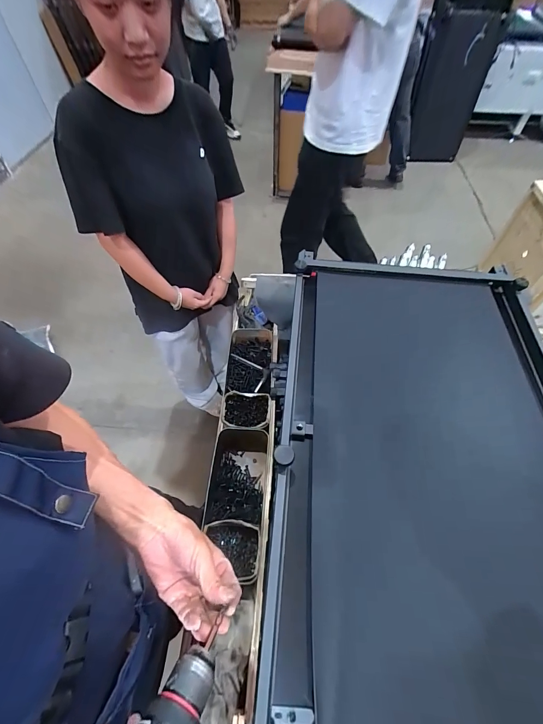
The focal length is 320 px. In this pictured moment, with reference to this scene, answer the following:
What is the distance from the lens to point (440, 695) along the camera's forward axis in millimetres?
374

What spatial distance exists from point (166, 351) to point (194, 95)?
0.723m

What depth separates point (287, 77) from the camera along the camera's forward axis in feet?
5.874

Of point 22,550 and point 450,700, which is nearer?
point 22,550

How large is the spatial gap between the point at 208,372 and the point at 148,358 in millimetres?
428

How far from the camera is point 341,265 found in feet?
2.399

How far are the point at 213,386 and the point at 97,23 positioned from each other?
1188 mm

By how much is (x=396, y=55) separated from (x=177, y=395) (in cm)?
152.2

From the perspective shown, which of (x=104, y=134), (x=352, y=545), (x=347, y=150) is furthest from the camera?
(x=347, y=150)

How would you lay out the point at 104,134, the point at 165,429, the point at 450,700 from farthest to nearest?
1. the point at 165,429
2. the point at 104,134
3. the point at 450,700

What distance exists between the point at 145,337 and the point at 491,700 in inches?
67.38

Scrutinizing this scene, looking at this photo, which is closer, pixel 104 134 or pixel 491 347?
pixel 104 134

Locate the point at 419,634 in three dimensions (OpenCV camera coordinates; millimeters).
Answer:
(197, 361, 420)

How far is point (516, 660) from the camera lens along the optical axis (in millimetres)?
376

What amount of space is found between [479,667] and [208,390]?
1.250m

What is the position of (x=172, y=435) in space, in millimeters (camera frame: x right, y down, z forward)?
(-422, 315, 1346)

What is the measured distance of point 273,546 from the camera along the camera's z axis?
17.53 inches

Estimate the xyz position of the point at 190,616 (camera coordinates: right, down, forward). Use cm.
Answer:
(-8.5, 26.8, 33.2)

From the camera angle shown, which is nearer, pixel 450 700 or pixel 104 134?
pixel 450 700

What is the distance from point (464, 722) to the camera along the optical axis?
0.352m

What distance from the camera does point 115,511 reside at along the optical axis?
386 mm

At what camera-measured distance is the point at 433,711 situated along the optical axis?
0.366 meters

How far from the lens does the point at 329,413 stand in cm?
102.5
